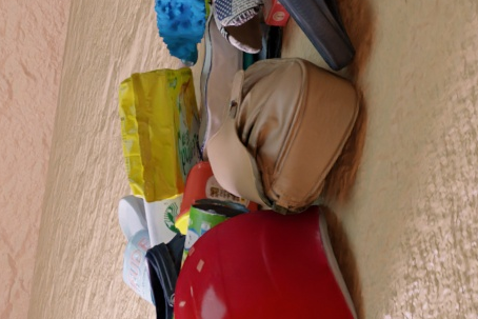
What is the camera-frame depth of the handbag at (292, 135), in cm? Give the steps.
Edges: (307, 60), (248, 201)
Actual size across the view ~ 14.9 cm
Apparent size = sqrt((307 - 248)**2 + (201 - 60)**2) = 153 px
Focal length ~ 970 px
Depth = focal length * actual size / apparent size = 970 * 14.9 / 153 = 94.5 cm
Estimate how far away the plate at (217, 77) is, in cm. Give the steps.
Edges: (223, 33), (206, 152)
Actual size across the view ~ 14.9 cm
Apparent size = sqrt((223 - 206)**2 + (152 - 33)**2) = 120 px
Depth = focal length * actual size / apparent size = 970 * 14.9 / 120 = 120.4 cm
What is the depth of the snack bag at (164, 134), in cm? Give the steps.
Edges: (152, 70), (167, 199)
Actual size across the view ~ 16.7 cm
Apparent size = sqrt((167 - 152)**2 + (199 - 70)**2) = 130 px
Depth = focal length * actual size / apparent size = 970 * 16.7 / 130 = 124.6 cm
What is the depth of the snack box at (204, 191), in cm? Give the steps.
Edges: (177, 230), (249, 202)
Actual size across the view ~ 9.0 cm
Apparent size = sqrt((249 - 177)**2 + (230 - 202)**2) = 77 px
Depth = focal length * actual size / apparent size = 970 * 9.0 / 77 = 113.4 cm
